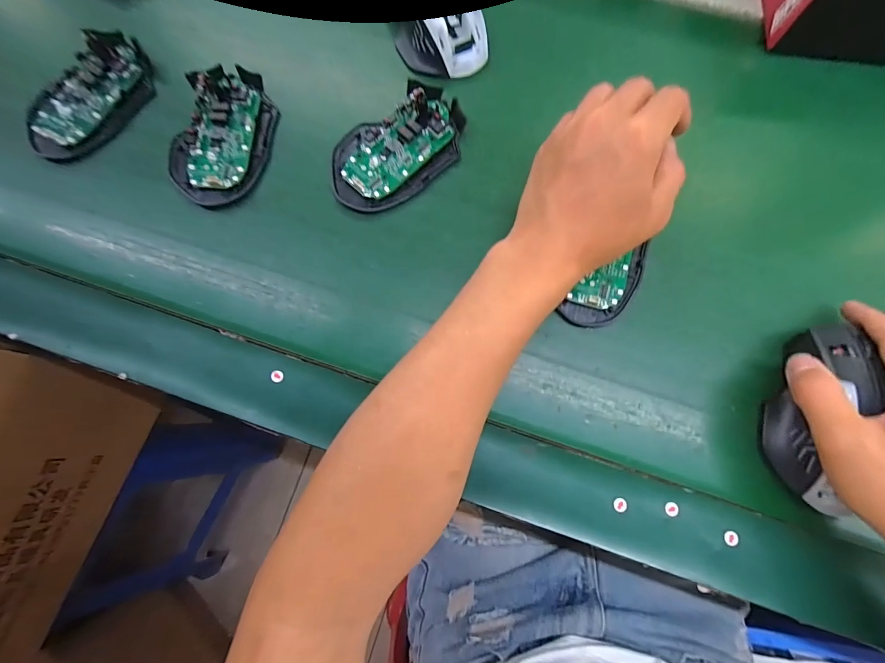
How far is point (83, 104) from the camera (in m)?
0.299
